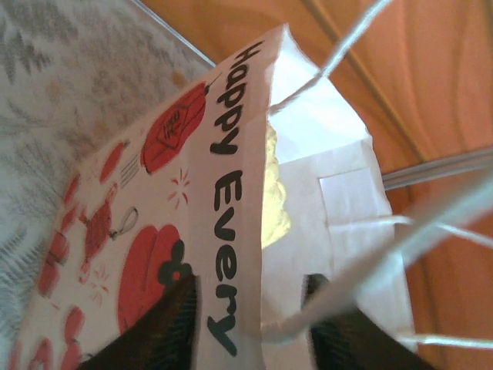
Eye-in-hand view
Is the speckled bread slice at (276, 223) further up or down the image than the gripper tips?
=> up
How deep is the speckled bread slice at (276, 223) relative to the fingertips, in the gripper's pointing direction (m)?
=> 0.093 m
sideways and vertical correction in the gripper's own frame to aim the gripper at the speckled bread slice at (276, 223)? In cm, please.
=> right 1.6 cm and down 3.8 cm
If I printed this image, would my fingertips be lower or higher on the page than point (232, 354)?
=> higher
